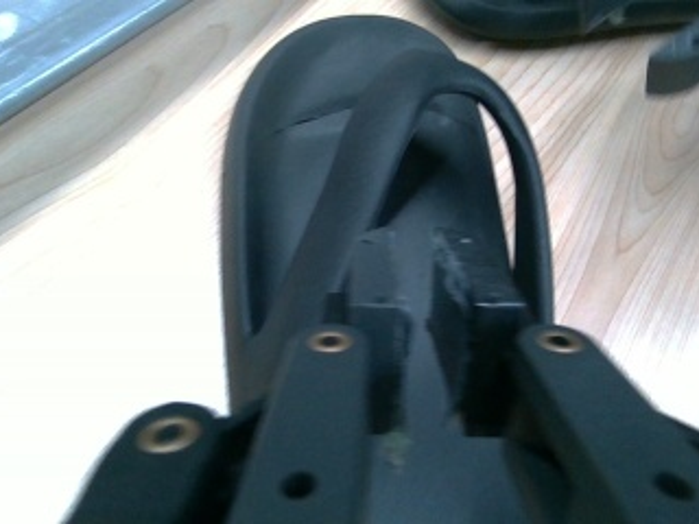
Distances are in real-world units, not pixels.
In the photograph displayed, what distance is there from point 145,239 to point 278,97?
0.079 meters

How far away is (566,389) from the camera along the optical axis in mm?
61

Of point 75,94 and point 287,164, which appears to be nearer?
point 287,164

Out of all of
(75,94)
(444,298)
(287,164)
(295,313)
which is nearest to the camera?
(444,298)

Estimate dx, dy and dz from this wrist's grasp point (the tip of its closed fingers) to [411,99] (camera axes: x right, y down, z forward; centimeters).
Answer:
(0.6, -5.5, 4.3)

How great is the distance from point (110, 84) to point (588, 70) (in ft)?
0.837

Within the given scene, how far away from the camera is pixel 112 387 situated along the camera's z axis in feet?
0.537

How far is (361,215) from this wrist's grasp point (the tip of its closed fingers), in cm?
2.6

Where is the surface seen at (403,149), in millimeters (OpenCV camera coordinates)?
(17, -35, 145)

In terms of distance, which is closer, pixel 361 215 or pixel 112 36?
pixel 361 215

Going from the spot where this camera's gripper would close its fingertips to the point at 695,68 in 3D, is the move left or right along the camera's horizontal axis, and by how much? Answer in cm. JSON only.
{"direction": "right", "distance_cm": 9.3}

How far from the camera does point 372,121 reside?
149mm

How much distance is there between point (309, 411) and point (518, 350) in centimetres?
3.3

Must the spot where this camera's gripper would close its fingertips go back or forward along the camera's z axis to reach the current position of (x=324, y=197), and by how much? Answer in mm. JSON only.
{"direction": "forward", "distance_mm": 32}

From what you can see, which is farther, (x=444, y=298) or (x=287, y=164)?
(x=287, y=164)

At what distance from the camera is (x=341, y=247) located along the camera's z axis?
0.127 meters

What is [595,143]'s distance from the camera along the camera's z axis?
24.9 cm

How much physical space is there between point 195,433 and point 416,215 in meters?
0.140

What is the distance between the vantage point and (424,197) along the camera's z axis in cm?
19.1

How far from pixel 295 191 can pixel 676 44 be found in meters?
0.133

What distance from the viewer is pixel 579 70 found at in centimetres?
27.0

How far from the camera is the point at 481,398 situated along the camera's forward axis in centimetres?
7.8

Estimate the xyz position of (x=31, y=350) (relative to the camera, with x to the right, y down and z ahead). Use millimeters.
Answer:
(-108, 30, 164)

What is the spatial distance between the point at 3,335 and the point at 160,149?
9.1 cm

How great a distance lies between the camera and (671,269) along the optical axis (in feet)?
0.734

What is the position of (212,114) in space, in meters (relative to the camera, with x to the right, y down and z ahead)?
(-0.061, -0.066, 0.215)

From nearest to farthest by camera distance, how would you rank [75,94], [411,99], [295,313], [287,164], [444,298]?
[444,298]
[295,313]
[411,99]
[287,164]
[75,94]
